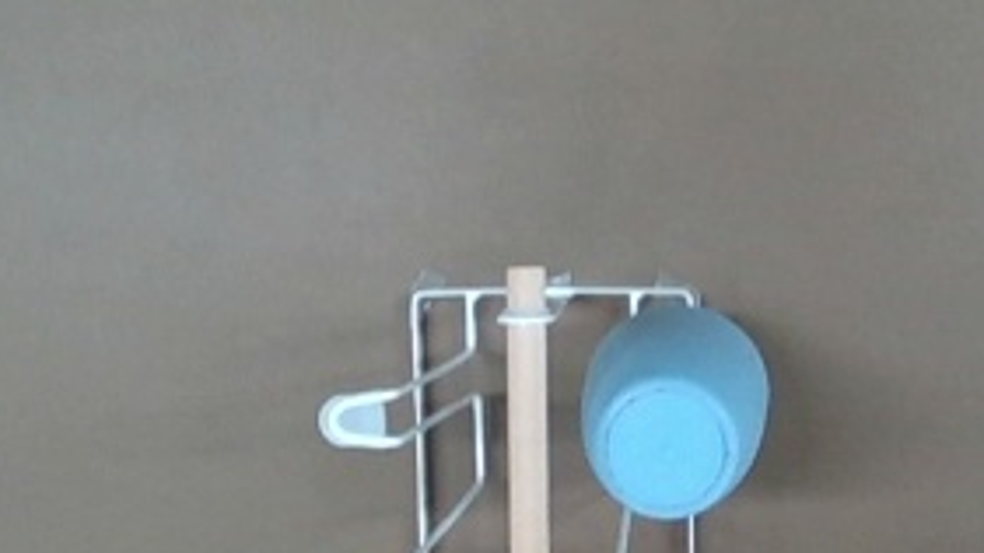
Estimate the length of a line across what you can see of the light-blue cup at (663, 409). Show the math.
Physical span ≈ 6.6 cm
Endpoints: (586, 394), (761, 429)
Span in the image = sqrt((761 - 586)^2 + (429 - 394)^2) = 178 px
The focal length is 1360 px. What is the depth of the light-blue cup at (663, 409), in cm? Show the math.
Distance = focal length * physical span / span in the image = 1360 * 6.6 / 178 = 50.4 cm
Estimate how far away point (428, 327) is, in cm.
64.7
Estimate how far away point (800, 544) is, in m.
0.650
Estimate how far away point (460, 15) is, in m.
0.640
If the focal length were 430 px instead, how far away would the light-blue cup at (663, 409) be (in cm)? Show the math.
Distance = focal length * physical span / span in the image = 430 * 6.6 / 178 = 15.9 cm
